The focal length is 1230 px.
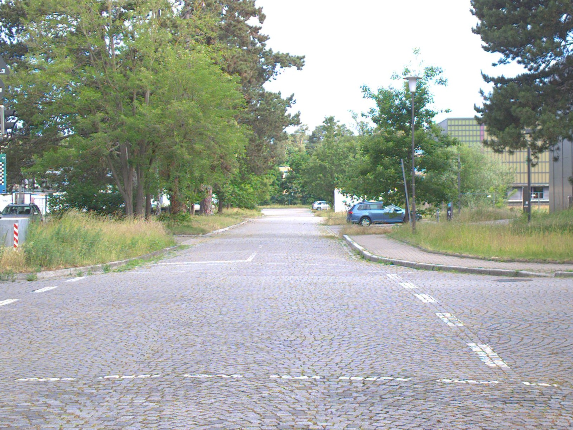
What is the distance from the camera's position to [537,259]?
28.1 meters

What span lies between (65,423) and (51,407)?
2.55 feet

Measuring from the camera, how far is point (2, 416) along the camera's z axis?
8650mm

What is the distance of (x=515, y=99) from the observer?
41.0 meters

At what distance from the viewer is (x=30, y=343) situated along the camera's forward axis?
42.5 ft

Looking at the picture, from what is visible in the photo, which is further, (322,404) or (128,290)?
(128,290)

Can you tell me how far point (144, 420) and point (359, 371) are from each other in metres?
2.81

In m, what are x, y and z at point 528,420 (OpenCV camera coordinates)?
(1.72, 1.45, 8.72)

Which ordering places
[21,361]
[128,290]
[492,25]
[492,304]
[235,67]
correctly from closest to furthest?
1. [21,361]
2. [492,304]
3. [128,290]
4. [492,25]
5. [235,67]

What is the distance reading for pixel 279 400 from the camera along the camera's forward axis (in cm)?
929

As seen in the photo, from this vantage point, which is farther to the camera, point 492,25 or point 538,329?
point 492,25

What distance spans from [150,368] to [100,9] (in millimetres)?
47112

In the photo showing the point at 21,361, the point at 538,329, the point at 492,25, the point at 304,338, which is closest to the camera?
the point at 21,361

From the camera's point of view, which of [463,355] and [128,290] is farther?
[128,290]

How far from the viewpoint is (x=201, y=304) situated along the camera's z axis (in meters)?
17.1

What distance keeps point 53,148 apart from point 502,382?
53786 mm

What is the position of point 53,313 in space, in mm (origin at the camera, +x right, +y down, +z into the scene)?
(-3091, 1291, 16348)

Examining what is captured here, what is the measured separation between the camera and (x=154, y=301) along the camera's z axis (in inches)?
708

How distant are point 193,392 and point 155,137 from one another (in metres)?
45.7

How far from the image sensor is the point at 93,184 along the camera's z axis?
58205mm

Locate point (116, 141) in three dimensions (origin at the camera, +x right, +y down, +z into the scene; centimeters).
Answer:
(-760, -325, 5486)

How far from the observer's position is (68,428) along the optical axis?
26.9 ft

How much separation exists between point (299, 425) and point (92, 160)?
49.4 metres
